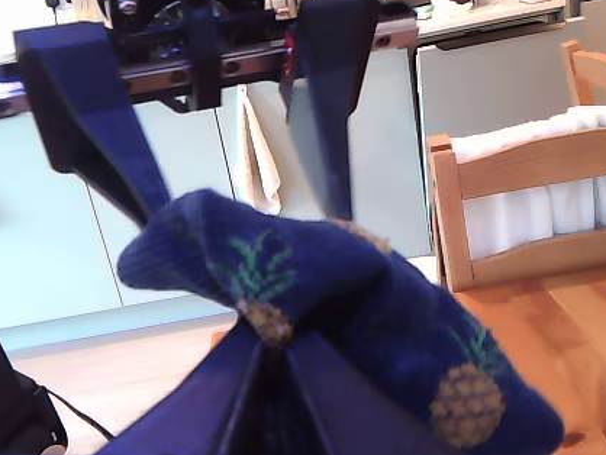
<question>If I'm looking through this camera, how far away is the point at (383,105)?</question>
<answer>2.101m or so.</answer>
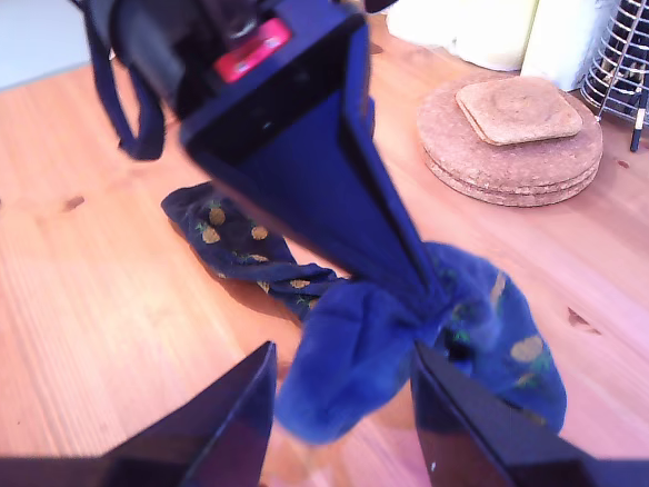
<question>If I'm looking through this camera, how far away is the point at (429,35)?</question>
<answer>0.680m or so.</answer>
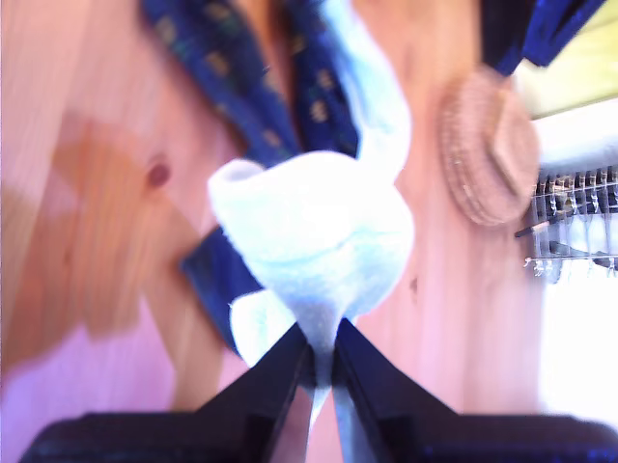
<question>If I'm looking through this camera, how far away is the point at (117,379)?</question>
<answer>0.235m or so.</answer>
